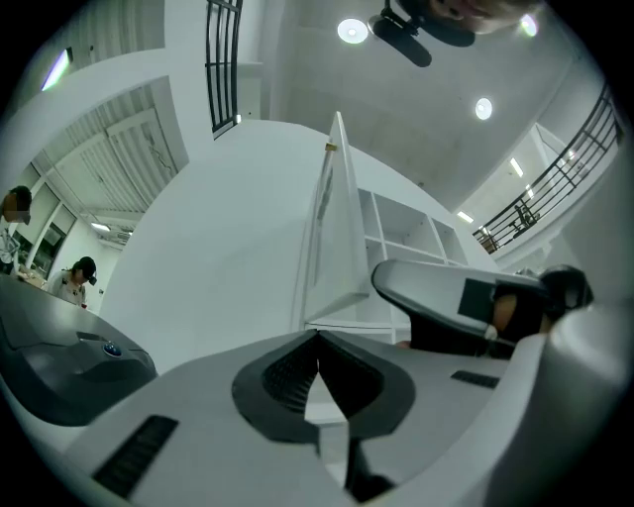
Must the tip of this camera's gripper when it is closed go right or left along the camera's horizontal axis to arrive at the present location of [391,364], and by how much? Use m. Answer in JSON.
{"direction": "right", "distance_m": 0.027}

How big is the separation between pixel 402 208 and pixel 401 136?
382.9cm

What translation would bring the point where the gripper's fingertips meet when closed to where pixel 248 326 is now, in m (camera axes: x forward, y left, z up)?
(0.436, 0.289, -0.244)

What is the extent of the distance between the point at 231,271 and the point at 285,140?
1591 millimetres

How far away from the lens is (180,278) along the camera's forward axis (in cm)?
56.1

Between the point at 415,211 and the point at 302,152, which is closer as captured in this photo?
the point at 415,211

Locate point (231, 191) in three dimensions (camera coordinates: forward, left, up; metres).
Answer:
(0.868, 0.566, 0.412)

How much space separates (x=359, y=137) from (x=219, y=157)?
141.71 inches

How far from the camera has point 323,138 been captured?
1675 mm

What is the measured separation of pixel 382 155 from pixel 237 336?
15.435ft

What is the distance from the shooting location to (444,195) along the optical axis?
12.291ft

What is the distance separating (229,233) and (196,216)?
273 millimetres

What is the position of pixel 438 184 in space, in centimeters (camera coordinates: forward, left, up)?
(360.4, -372.5, 212.6)

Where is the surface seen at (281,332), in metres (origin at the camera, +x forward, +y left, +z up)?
(0.567, 0.145, -0.325)

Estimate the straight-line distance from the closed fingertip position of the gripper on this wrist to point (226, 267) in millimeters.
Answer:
684

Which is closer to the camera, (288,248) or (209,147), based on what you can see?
(288,248)

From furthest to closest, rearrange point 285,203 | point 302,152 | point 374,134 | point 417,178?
point 417,178, point 374,134, point 302,152, point 285,203

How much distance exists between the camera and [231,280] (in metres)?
0.62

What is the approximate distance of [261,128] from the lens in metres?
1.57

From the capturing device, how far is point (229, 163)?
1026 mm

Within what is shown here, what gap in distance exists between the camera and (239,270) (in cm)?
64.7

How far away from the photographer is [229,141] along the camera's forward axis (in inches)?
49.47

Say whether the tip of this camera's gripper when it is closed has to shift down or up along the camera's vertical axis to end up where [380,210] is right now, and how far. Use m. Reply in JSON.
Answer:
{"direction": "up", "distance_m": 0.305}

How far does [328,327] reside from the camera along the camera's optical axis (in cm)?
37.1

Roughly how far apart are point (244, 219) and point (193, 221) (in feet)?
1.03

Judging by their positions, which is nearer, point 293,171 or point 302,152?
point 293,171

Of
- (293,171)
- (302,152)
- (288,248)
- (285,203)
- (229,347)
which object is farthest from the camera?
(302,152)
